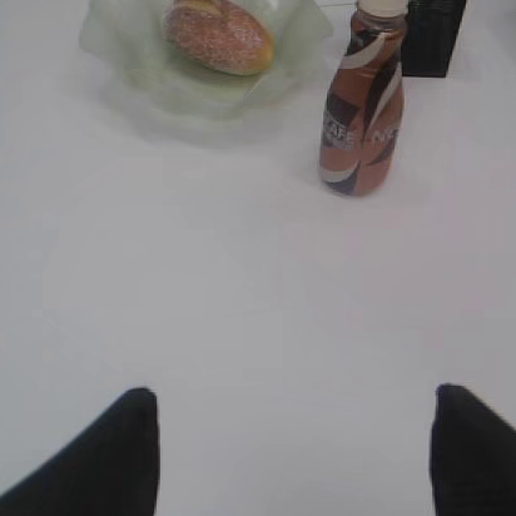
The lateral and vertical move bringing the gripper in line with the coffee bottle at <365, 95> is 5.1 cm right and 3.1 cm up.
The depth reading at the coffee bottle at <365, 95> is 42.5 cm.
